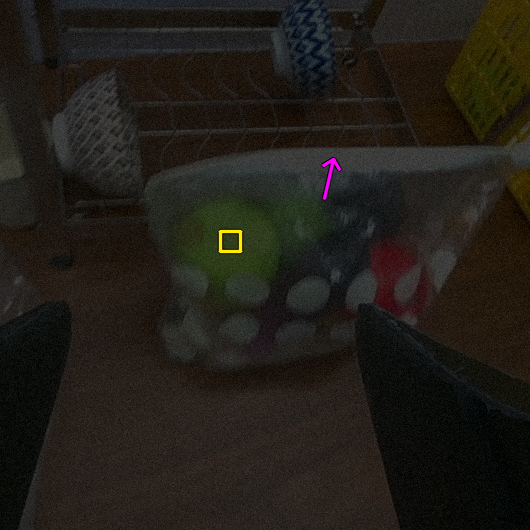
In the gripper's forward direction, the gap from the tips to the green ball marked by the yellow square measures 11.8 centimeters.
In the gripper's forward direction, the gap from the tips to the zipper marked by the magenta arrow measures 15.4 centimeters.
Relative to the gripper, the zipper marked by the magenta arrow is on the right.
